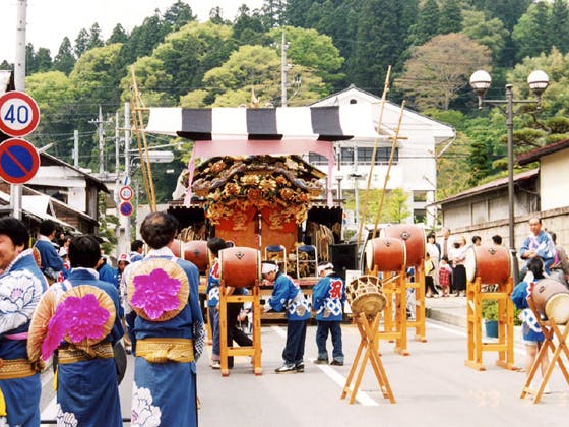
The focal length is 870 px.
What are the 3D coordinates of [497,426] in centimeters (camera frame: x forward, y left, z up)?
(841, -205, -205)

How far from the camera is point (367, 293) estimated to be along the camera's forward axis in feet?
33.4

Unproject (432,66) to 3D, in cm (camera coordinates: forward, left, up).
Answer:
(7581, -1283, 1274)

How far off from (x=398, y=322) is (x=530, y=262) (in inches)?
185

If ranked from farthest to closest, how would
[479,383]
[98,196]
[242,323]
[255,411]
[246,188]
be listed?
[98,196], [246,188], [242,323], [479,383], [255,411]

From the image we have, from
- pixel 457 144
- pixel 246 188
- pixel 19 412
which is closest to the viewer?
pixel 19 412

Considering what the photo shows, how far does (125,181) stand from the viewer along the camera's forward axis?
36791 millimetres

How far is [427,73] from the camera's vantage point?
75.7 meters

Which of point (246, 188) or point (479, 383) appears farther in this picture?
point (246, 188)

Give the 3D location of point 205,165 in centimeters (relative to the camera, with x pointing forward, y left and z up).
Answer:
(2136, 192, 118)

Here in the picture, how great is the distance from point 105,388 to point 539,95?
16687mm

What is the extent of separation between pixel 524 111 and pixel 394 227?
66.5 ft

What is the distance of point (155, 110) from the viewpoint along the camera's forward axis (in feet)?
58.2

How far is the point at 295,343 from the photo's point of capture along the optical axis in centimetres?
1259

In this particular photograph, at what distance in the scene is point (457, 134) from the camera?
64.7 m

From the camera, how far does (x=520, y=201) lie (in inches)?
1229

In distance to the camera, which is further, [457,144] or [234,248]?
[457,144]

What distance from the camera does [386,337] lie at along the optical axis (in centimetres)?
1477

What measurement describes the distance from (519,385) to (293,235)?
1142 centimetres

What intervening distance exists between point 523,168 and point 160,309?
1480 inches

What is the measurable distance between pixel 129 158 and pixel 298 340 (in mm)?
26508

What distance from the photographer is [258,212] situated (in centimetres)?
2184
